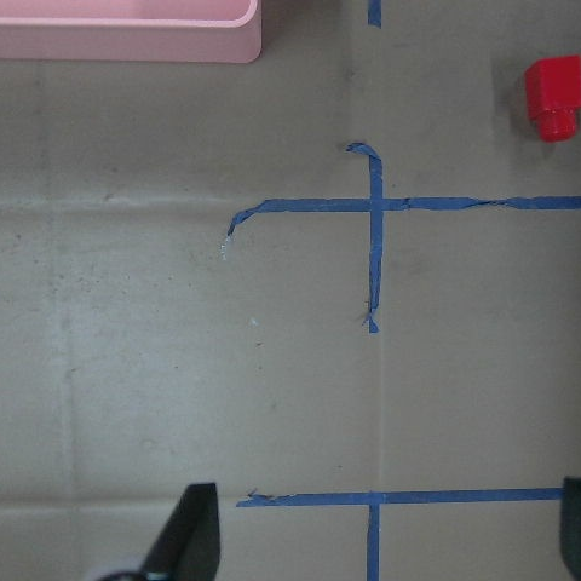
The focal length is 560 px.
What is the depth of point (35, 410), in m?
0.447
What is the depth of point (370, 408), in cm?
45.7
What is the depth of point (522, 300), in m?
0.453
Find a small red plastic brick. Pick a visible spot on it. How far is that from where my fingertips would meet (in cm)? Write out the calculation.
Where the fingertips would meet: pixel (386, 493), depth ~ 16.0 cm
Small red plastic brick: pixel (553, 79), depth ~ 40.5 cm
Ahead = object depth - fingertip depth = 40.5 - 16.0 = 24.5 cm
Right of the fingertips ~ 13.9 cm
Down from the fingertips ~ -21.0 cm
Distance = sqrt(ahead**2 + right**2 + down**2) = sqrt(24.5**2 + 13.9**2 + (-21.0)**2) = 35.1 cm
